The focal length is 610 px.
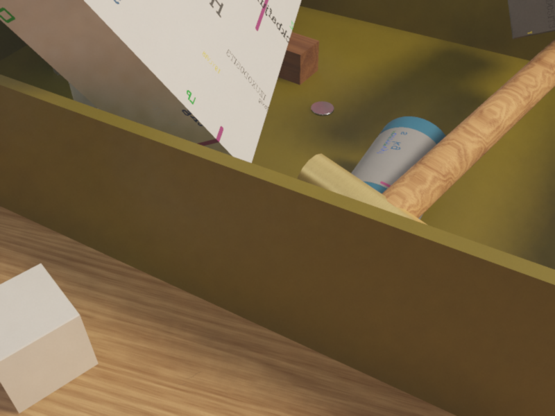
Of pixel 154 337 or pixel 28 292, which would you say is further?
pixel 154 337

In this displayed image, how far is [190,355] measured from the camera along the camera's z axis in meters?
0.360

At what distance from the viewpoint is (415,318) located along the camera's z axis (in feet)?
0.978

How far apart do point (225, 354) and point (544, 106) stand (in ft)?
1.192

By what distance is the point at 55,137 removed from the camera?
0.358m

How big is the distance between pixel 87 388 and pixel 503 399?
0.222 m

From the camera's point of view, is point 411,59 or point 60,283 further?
point 411,59

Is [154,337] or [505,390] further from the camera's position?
[154,337]

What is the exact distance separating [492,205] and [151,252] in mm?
245

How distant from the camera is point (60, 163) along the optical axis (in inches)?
14.69

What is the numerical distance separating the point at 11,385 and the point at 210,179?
0.149 m

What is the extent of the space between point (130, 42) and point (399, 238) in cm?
17.2

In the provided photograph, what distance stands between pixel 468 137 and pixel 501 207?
3.59 inches

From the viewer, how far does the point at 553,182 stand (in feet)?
1.525

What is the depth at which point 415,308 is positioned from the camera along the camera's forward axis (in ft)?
0.962

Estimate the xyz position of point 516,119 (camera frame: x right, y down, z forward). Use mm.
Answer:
(157, -58, 403)

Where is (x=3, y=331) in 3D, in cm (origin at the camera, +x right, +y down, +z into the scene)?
(-14.1, 6.4, 31.5)

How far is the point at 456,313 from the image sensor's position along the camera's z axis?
11.08 inches

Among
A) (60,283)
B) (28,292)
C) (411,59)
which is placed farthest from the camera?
(411,59)

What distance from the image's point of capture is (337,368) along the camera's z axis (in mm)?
353

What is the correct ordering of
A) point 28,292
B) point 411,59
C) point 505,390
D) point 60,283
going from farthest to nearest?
1. point 411,59
2. point 60,283
3. point 28,292
4. point 505,390

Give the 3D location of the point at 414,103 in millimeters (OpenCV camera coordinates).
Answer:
(121, -92, 542)

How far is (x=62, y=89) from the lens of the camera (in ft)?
1.846
